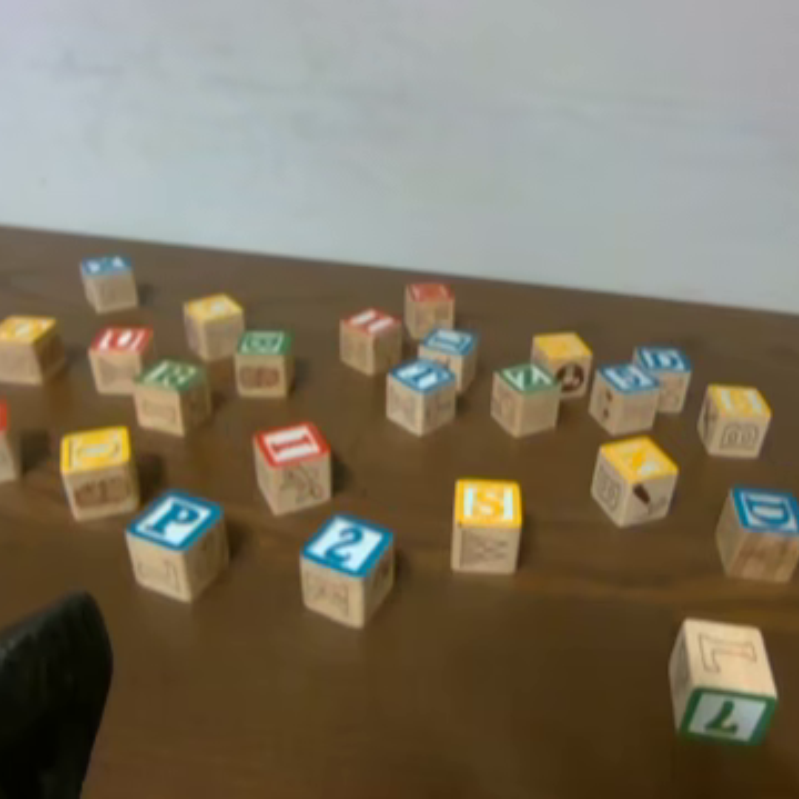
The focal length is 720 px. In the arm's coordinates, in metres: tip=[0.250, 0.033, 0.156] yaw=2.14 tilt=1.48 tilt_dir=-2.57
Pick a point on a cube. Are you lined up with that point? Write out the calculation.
Cube: at (722, 675)
Spot straight below the gripper: below the image
Offset right in the image ≈ 0.097 m
Offset up in the image ≈ 0.109 m
Image right, in the arm's axes = (cos(yaw), sin(yaw)) = (cos(2.14), sin(2.14)) = (-0.539, 0.842)
Image up, in the arm's axes = (-sin(yaw), cos(yaw)) = (-0.842, -0.539)
Move = offset right × image right + offset up × image up = 0.097 × (-0.539, 0.842) + 0.109 × (-0.842, -0.539) = (-0.144, 0.023) m
Target = tip + move = (0.250, 0.033) + (-0.144, 0.023) = (0.106, 0.056) m
Distance to move = √((-0.144)² + 0.023²) = 0.146 m
Lined up (within 0.02 m)? 0.146 ≥ 0.02, so no
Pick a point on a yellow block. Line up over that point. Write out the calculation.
Yellow block: at (96, 447)
Spot straight below the gripper: below the image
Offset right in the image ≈ -0.173 m
Offset up in the image ≈ 0.218 m
Image right, in the arm's axes = (cos(yaw), sin(yaw)) = (cos(2.14), sin(2.14)) = (-0.539, 0.842)
Image up, in the arm's axes = (-sin(yaw), cos(yaw)) = (-0.842, -0.539)
Move = offset right × image right + offset up × image up = -0.173 × (-0.539, 0.842) + 0.218 × (-0.842, -0.539) = (-0.090, -0.263) m
Target = tip + move = (0.250, 0.033) + (-0.090, -0.263) = (0.160, -0.230) m
Distance to move = √((-0.090)² + (-0.263)²) = 0.278 m
Lined up already (within 0.02 m)? 0.278 ≥ 0.02, so no
